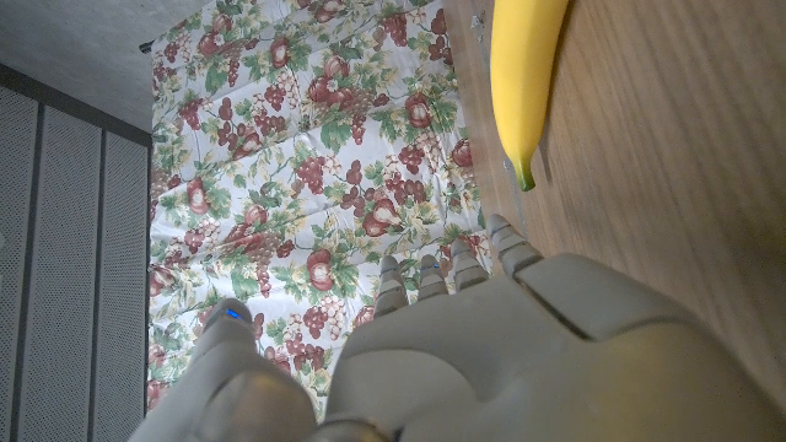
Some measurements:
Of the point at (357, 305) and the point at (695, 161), the point at (695, 161) is lower.
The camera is 9 centimetres above the tabletop.
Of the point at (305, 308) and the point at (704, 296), the point at (704, 296) is lower.
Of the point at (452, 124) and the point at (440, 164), the point at (440, 164) is higher.
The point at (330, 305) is 36 centimetres above the tabletop.
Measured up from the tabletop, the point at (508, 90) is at 3 centimetres.
